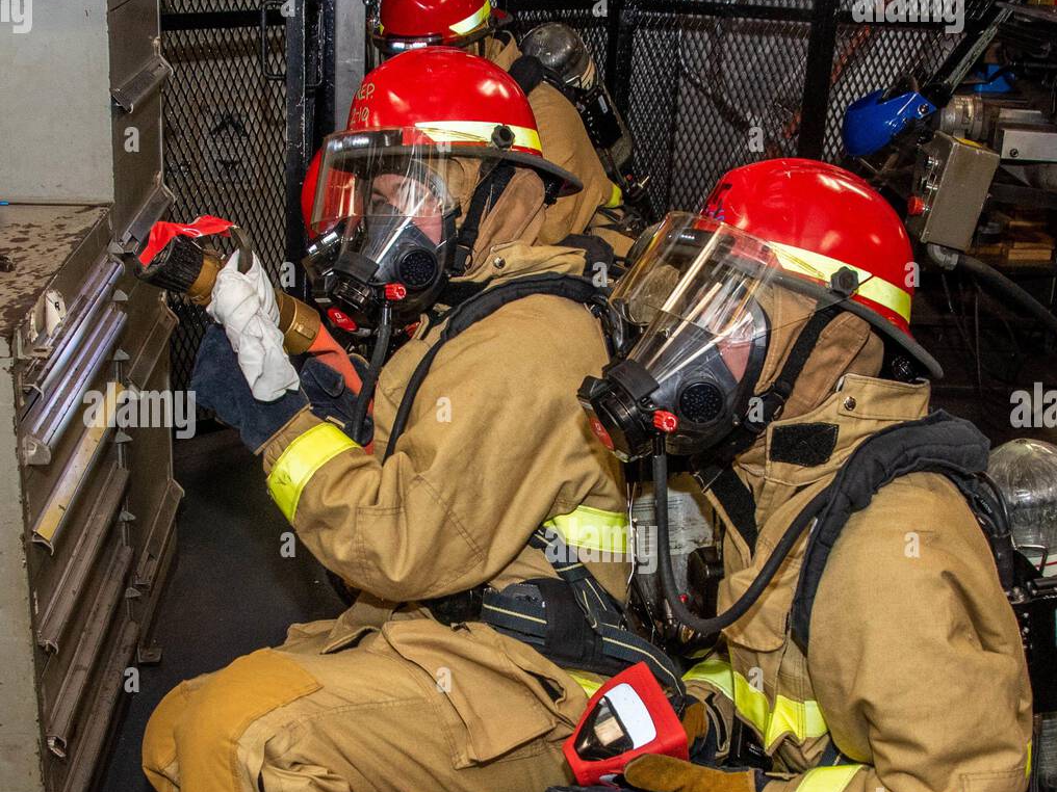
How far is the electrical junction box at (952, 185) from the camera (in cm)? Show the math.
Edge pixels: (965, 138), (927, 246)
Real span ≈ 29.9 cm
Span in the image = √((965 - 927)² + (246 - 138)²) = 114 px
Focal length ≈ 1440 px
Depth = focal length × real span / span in the image = 1440 × 29.9 / 114 = 377.7 cm
